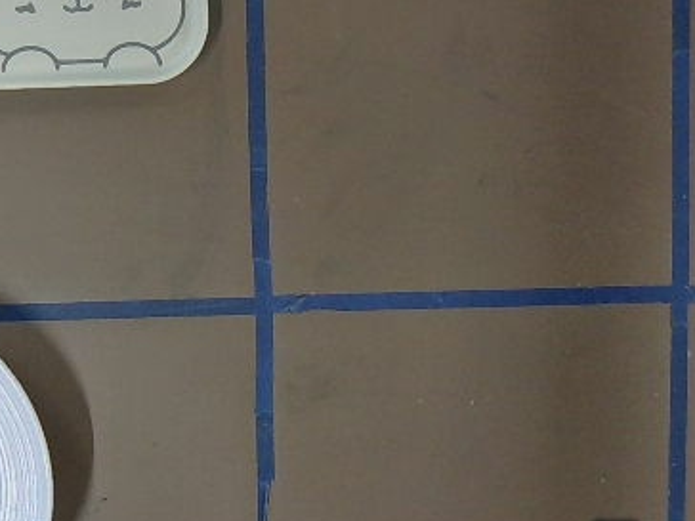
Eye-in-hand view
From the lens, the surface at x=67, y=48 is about 47.2 centimetres away.
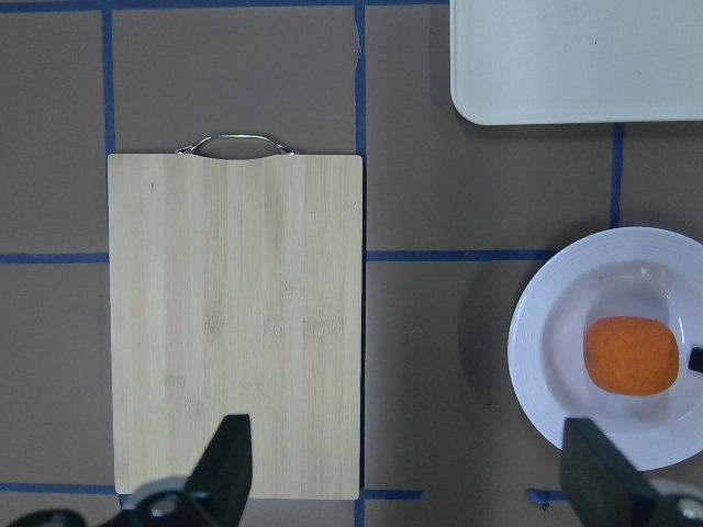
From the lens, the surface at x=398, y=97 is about 48.0 centimetres away.
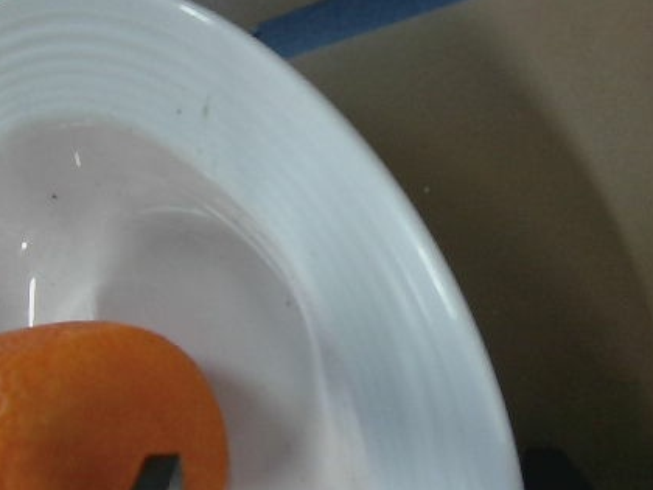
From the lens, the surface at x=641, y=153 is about 13.2 centimetres away.
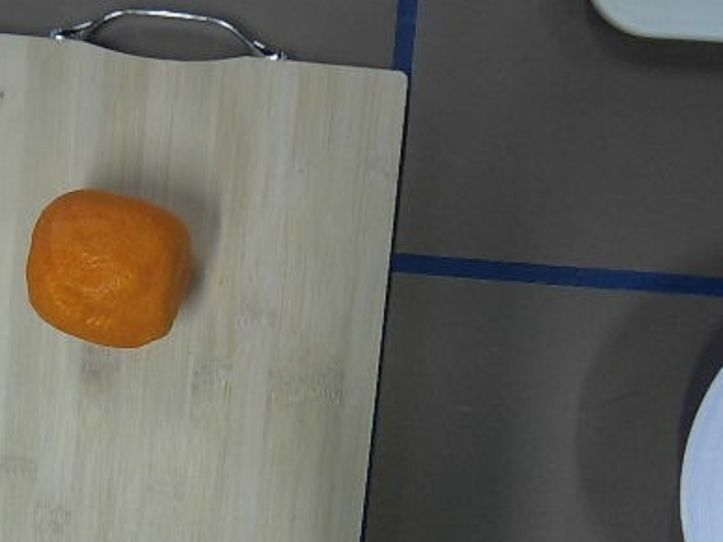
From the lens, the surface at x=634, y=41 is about 45.3 centimetres away.
